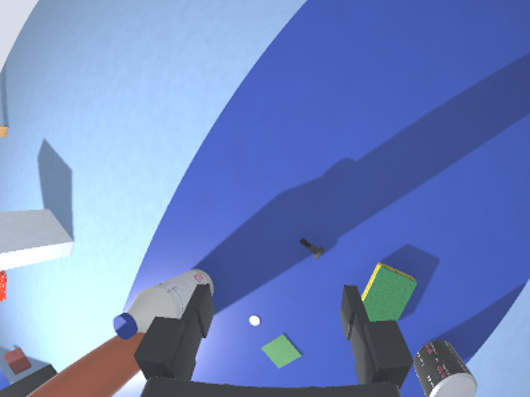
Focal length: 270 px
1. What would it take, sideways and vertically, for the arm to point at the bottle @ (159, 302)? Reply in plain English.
Roughly 152 millimeters to the left and 97 millimeters down.
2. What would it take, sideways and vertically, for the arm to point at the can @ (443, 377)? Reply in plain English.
Roughly 213 millimeters to the right and 178 millimeters down.
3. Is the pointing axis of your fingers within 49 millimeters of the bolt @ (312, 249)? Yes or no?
No
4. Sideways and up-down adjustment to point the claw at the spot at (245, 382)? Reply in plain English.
69 millimeters to the left and 330 millimeters down, then it's aligned.
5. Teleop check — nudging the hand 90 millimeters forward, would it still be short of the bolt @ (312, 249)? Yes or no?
Yes
